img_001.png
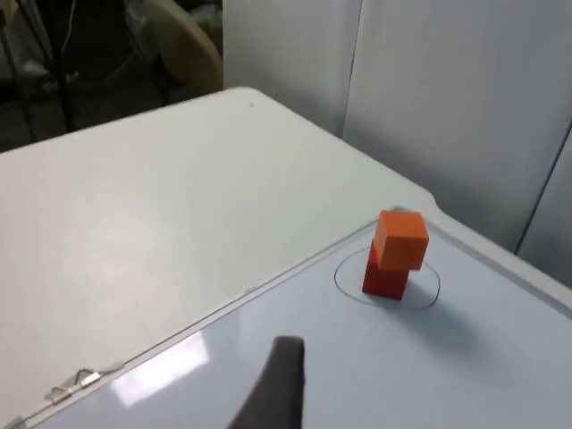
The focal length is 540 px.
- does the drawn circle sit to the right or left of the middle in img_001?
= right
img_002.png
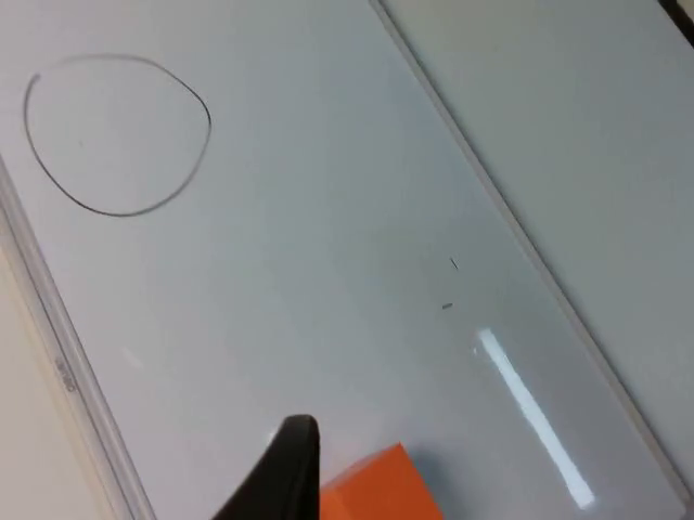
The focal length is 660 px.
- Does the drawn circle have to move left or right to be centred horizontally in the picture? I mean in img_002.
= right
